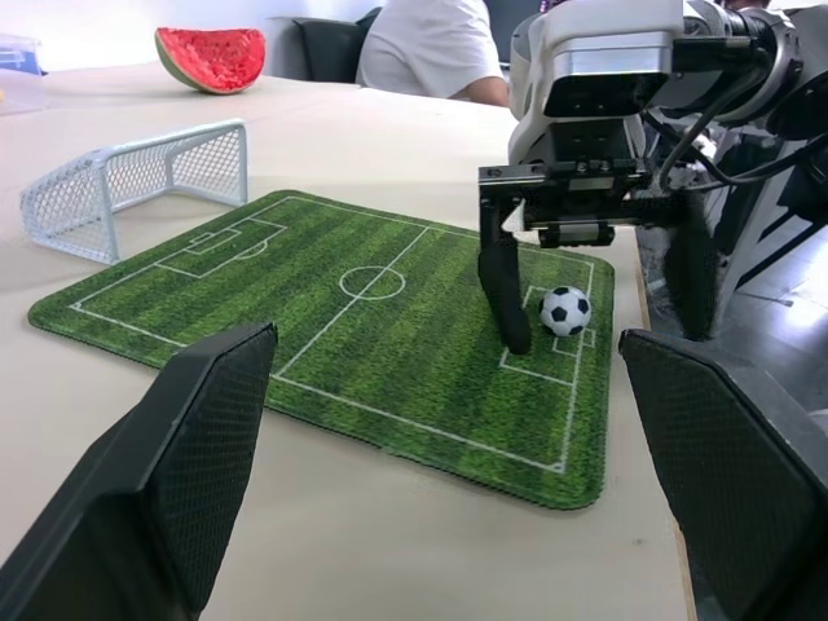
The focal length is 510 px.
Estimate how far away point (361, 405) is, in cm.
18.7
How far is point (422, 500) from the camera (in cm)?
15.7
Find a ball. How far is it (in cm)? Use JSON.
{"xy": [566, 311], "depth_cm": 23.6}
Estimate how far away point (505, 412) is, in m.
0.19
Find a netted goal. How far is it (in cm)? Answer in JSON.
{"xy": [140, 180], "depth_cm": 34.0}
